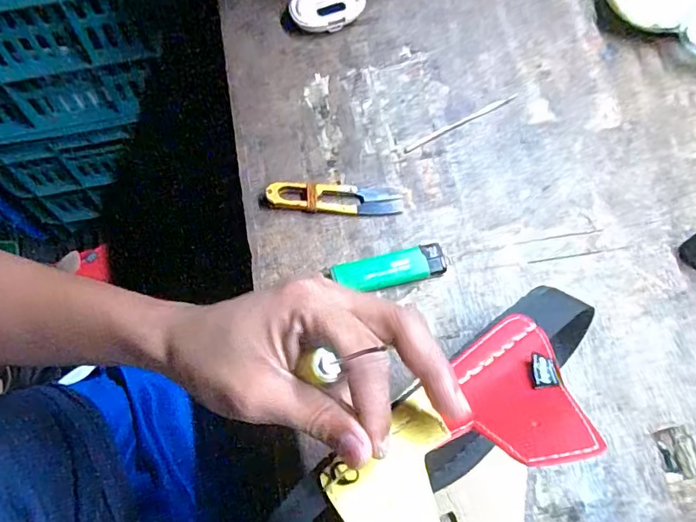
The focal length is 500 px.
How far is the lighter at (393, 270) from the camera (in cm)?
35.9
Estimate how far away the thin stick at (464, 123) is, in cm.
40.3
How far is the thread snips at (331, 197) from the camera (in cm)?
37.7
